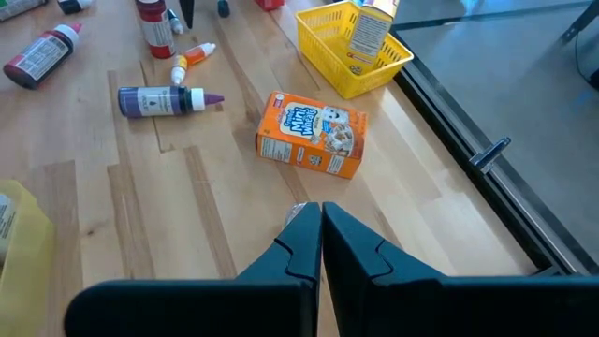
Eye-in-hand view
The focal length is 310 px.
If the tiny bottle located at (28, 69) were pushed directly toward the centre of the photo, which way would it move in the image, left or right? Return JSON.

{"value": "right"}

To list the purple-capped bottle located at (148, 101) after the tiny bottle located at (28, 69) when naming things across the image from one edge to the other, which edge, right or left, do you begin at? Return JSON.

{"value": "left"}

